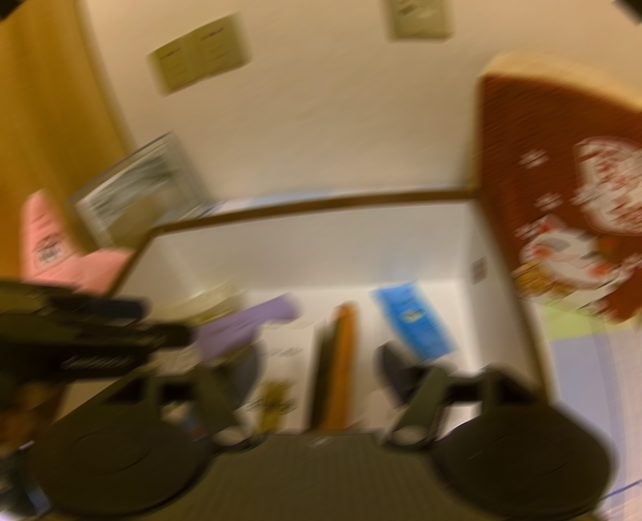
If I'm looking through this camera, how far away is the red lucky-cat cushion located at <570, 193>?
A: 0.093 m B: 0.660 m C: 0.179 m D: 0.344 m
C
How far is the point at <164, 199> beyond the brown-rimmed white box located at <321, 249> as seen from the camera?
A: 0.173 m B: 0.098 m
A
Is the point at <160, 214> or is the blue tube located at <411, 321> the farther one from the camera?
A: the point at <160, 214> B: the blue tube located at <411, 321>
A
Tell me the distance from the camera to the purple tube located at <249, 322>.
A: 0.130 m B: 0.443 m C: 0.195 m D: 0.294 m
D
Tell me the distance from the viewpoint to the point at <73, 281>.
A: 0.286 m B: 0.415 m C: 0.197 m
A
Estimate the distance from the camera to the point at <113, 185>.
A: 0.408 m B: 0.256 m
A
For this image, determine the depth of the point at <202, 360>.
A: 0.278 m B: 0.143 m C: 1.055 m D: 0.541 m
A
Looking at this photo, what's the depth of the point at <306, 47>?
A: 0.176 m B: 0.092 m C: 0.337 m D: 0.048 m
C
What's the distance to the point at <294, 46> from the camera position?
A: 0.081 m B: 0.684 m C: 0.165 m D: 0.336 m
D
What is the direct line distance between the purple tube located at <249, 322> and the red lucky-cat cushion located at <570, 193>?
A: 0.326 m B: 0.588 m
A
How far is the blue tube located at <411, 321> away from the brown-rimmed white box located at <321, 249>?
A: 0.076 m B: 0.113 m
B
